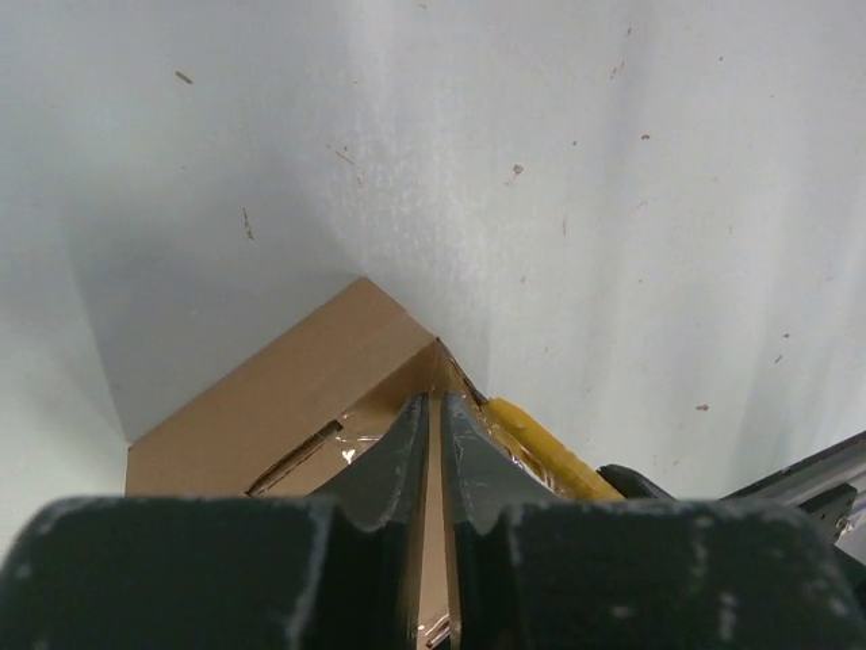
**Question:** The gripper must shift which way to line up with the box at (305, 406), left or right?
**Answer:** left

